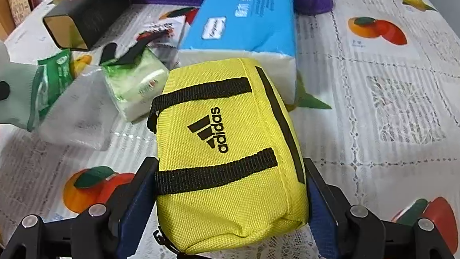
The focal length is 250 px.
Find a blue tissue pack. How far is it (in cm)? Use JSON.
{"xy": [246, 11], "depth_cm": 19.5}
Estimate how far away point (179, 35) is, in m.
0.285
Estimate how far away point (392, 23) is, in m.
0.272
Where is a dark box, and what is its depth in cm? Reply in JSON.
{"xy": [88, 11], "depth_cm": 26.9}
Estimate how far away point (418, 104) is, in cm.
18.7
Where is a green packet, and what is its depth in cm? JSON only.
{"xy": [57, 77], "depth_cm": 25.6}
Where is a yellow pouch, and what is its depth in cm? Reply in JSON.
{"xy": [231, 177], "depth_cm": 9.9}
